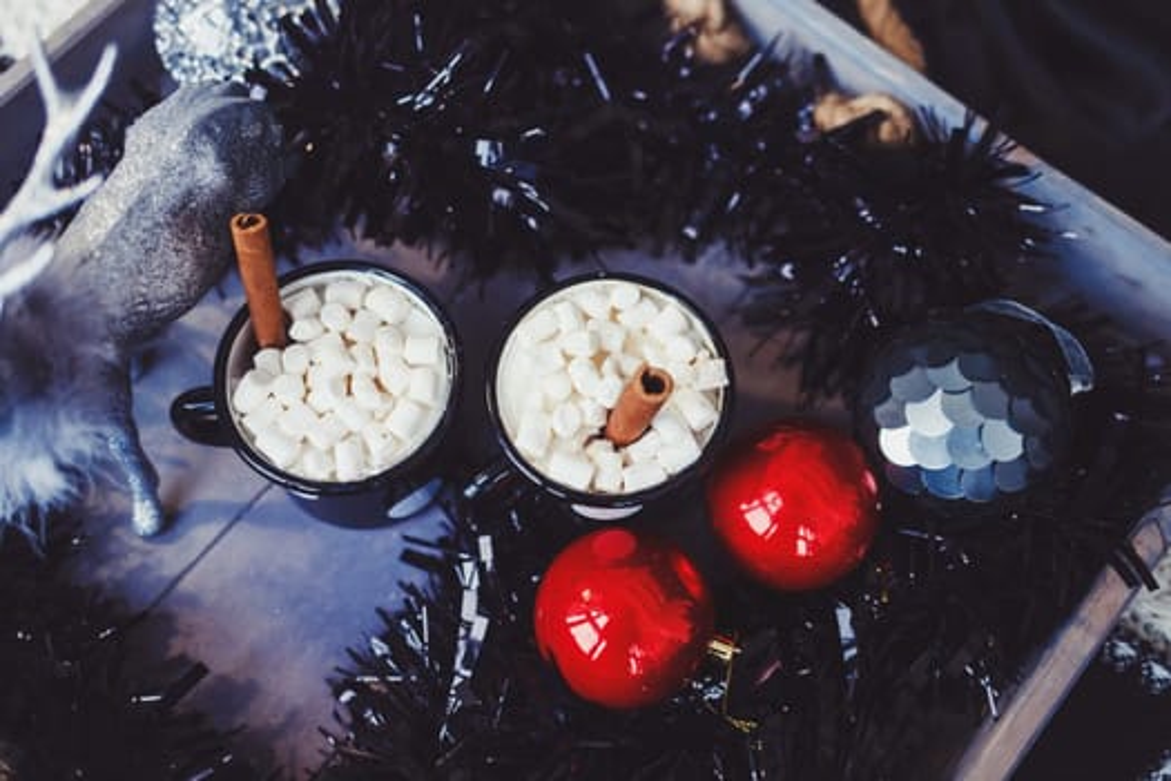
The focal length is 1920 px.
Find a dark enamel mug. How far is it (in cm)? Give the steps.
Position in the image: (326, 494)
Endpoints: (215, 362), (436, 463)
Span in the image = sqrt((436 - 215)^2 + (463 - 362)^2) = 243 px
Real span ≈ 8.7 cm
Distance from the camera = focal length * real span / span in the image = 1920 * 8.7 / 243 = 68.7 cm
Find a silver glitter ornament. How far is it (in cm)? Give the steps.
Position in the image: (971, 402)
Endpoints: (864, 442), (1087, 360)
Span in the image = sqrt((1087 - 864)^2 + (442 - 360)^2) = 238 px
Real span ≈ 8.1 cm
Distance from the camera = focal length * real span / span in the image = 1920 * 8.1 / 238 = 65.3 cm
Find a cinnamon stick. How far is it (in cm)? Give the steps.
Position in the image: (259, 280)
Endpoints: (246, 215), (273, 346)
Span in the image = sqrt((273 - 246)^2 + (346 - 215)^2) = 134 px
Real span ≈ 4.6 cm
Distance from the camera = focal length * real span / span in the image = 1920 * 4.6 / 134 = 65.9 cm
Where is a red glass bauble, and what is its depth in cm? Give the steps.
Position in the image: (623, 616)
Endpoints: (558, 554), (685, 679)
Span in the image = sqrt((685 - 558)^2 + (679 - 554)^2) = 178 px
Real span ≈ 6.0 cm
Distance from the camera = focal length * real span / span in the image = 1920 * 6.0 / 178 = 64.7 cm
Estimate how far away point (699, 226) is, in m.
0.76
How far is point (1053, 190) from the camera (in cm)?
72.6
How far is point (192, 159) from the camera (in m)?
0.66
